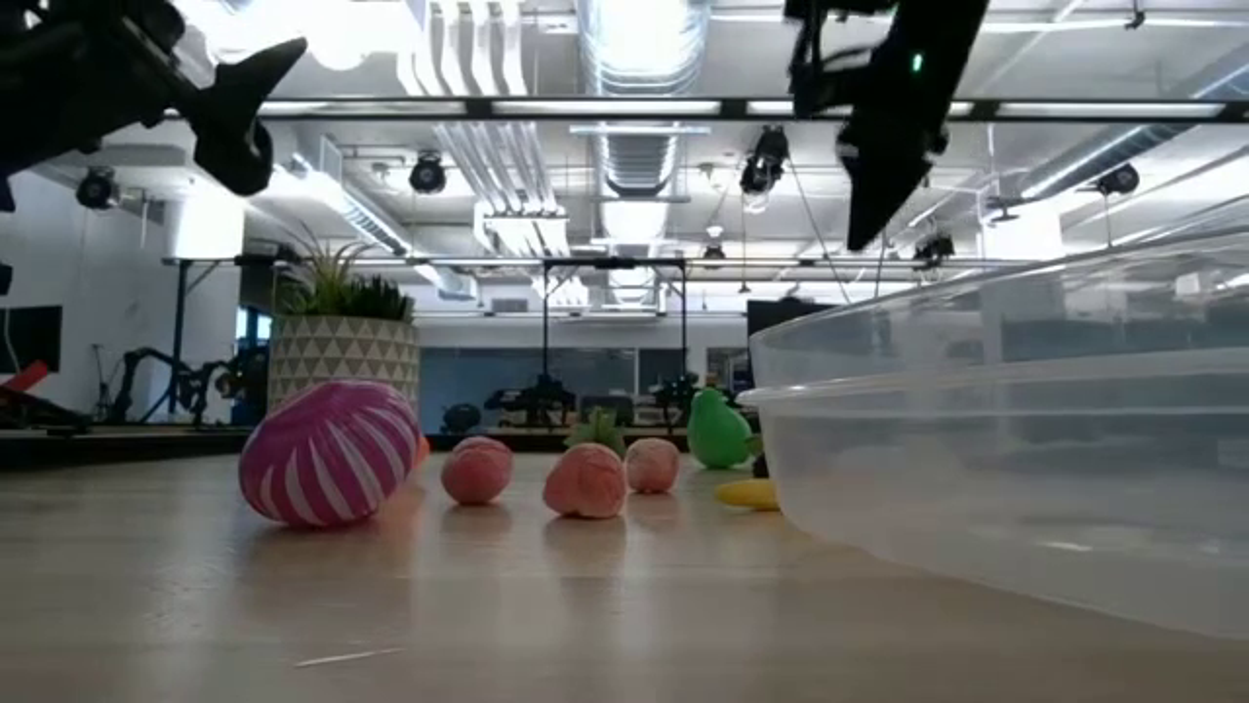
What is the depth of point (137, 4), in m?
0.332
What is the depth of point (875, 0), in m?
0.431
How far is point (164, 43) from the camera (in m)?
0.419
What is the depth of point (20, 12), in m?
0.390
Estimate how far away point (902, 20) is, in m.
0.426
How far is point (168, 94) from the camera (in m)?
0.388
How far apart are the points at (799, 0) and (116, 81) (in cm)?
42.4
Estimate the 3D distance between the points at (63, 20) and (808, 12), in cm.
46.3
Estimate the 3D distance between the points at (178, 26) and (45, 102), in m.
0.108
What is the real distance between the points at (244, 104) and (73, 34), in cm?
8.5
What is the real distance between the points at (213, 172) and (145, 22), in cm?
9.9
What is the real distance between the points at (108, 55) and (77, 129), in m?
0.048
